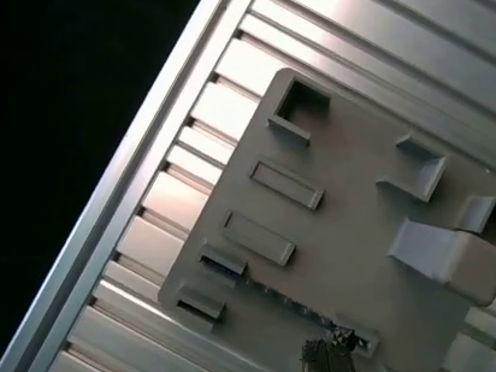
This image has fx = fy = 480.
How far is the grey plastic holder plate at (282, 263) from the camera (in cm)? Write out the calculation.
True size: about 21.6 cm
Edges: (219, 181), (464, 315)
Apparent size = sqrt((464 - 219)^2 + (315 - 181)^2) = 279 px
Distance = focal length * true size / apparent size = 480 * 21.6 / 279 = 37.2 cm
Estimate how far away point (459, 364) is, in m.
0.372
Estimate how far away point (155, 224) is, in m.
0.375
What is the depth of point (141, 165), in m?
0.374
